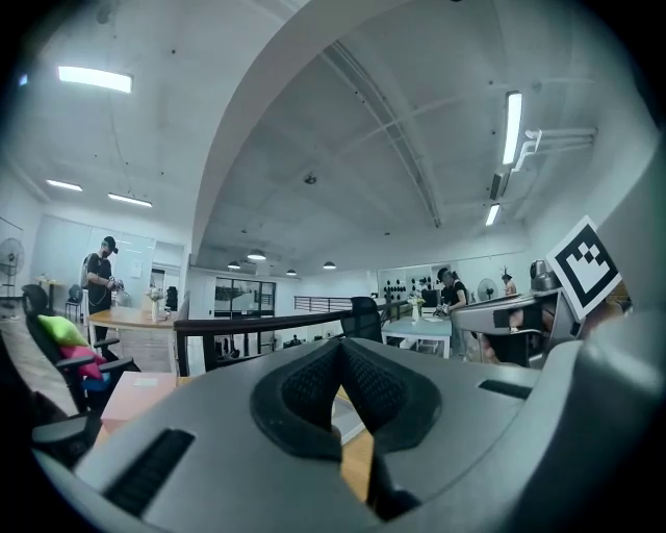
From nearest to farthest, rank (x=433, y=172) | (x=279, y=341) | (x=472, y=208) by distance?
(x=433, y=172) < (x=472, y=208) < (x=279, y=341)

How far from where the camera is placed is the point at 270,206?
13.376ft

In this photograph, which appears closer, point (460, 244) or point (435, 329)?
point (435, 329)

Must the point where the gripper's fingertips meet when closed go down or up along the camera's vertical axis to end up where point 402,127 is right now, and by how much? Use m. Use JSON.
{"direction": "up", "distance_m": 1.928}

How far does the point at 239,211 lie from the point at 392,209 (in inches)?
177.59

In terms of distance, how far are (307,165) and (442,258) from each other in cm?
507.1

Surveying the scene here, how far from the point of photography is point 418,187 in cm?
296.3

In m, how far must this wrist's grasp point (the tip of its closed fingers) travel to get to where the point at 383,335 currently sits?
1.86

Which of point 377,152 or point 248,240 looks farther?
point 248,240

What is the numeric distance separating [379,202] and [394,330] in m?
3.28

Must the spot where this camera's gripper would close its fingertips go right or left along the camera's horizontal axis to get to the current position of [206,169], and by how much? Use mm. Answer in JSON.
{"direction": "left", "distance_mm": 1106}

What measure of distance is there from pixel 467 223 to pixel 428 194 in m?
2.62

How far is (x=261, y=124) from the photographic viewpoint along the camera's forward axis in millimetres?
1770

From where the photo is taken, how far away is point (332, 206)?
4195 mm

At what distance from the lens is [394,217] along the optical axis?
15.211 feet

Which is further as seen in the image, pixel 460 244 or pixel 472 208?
pixel 460 244

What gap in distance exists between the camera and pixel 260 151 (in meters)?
2.28

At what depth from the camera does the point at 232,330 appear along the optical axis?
73.8 cm

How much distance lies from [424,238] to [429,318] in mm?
3999

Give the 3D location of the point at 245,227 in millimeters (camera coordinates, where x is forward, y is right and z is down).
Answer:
(5186, -3278, -1275)

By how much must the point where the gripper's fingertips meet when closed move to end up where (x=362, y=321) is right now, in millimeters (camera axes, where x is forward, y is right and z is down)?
(1295, 247, 496)

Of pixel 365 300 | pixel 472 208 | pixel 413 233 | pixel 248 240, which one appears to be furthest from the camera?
pixel 248 240

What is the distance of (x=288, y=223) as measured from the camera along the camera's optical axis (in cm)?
509.2

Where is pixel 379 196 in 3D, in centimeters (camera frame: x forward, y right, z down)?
(366.1, 109.2, -165.0)

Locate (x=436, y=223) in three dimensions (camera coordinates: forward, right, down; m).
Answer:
(4.627, 3.364, -1.306)

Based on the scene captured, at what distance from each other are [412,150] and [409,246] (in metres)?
3.99

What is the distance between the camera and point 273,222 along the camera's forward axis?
498.1cm
